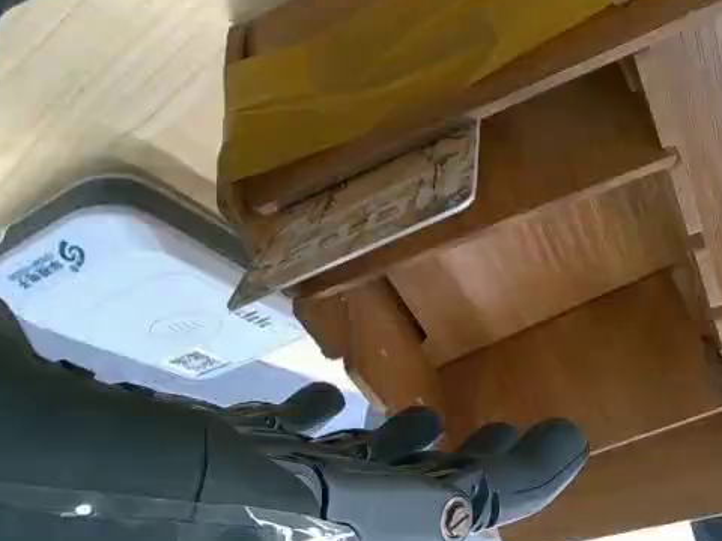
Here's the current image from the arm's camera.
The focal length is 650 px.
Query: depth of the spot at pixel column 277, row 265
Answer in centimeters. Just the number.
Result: 13.5
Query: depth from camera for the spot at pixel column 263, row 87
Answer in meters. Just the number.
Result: 0.174
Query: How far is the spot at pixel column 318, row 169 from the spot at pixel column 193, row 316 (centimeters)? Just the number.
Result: 15.1
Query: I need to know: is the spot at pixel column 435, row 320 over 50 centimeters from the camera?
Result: No.
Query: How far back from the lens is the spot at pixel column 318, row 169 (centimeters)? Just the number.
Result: 15.5
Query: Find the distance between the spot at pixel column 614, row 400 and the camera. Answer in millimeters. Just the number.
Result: 208
